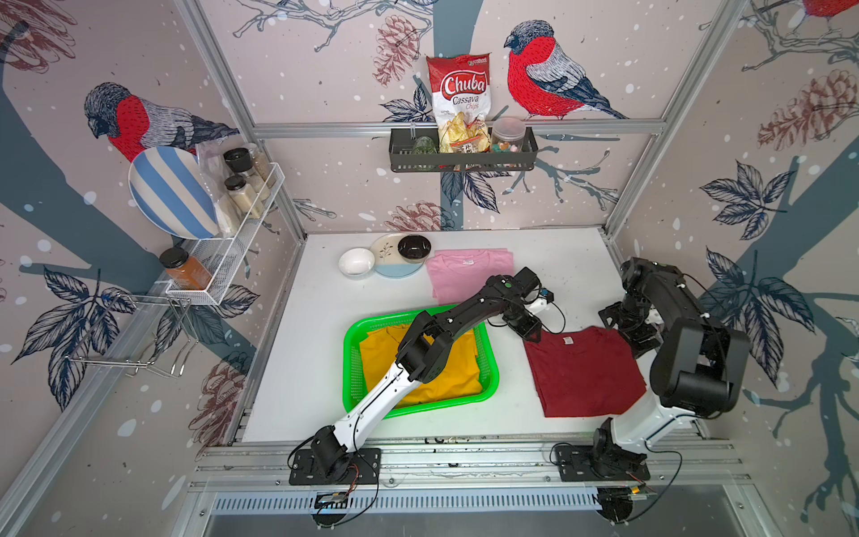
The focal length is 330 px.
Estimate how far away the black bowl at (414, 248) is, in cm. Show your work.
Edge pixels: (397, 248), (431, 248)
Actual size ≈ 11.9 cm
Apparent size = 431 − 397 = 34 px
Depth = focal length × actual size / apparent size = 330 × 11.9 / 34 = 115.5 cm
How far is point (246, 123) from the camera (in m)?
0.910
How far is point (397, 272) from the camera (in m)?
1.102
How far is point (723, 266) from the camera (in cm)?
78.4
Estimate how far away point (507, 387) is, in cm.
86.3
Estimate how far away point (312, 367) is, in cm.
91.1
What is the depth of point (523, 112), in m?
0.956
